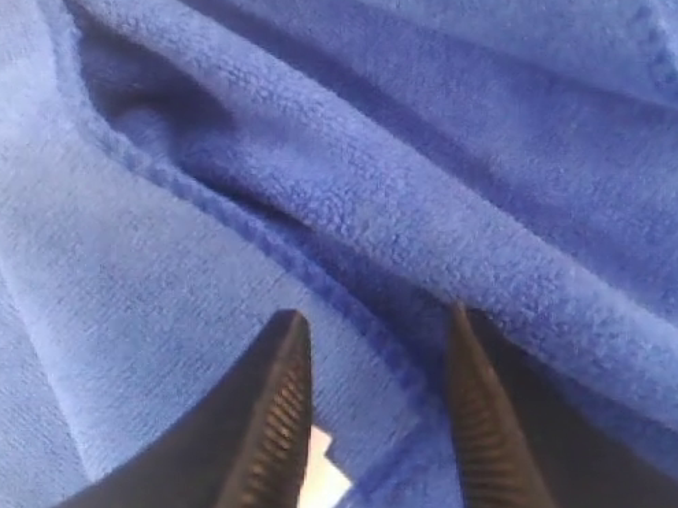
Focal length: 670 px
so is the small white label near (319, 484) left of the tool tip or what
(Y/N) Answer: Y.
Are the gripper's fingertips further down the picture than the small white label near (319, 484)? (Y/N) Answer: N.
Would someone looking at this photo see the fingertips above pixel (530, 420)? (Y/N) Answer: Y.
